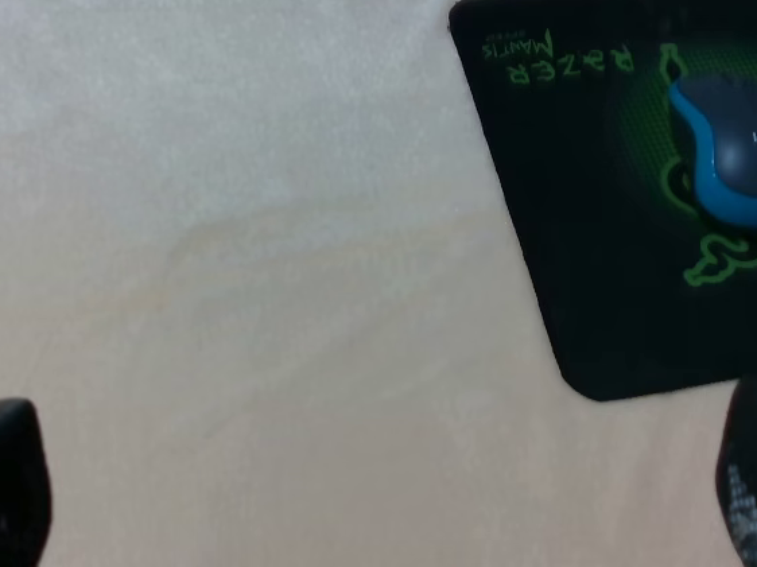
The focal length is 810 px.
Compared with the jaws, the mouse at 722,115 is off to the right.
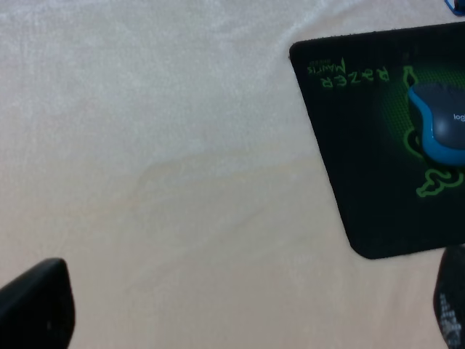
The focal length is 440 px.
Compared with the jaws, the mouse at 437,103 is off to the right.
